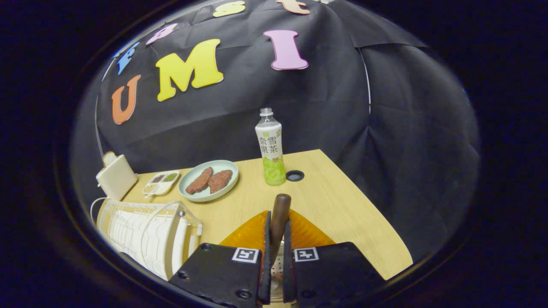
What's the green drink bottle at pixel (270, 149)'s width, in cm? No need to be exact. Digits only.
5
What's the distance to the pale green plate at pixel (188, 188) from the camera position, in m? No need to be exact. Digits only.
0.32
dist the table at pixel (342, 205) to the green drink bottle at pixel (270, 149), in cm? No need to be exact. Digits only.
20
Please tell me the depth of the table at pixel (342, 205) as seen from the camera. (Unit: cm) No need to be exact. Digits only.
25
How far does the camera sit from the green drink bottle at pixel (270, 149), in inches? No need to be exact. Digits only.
11
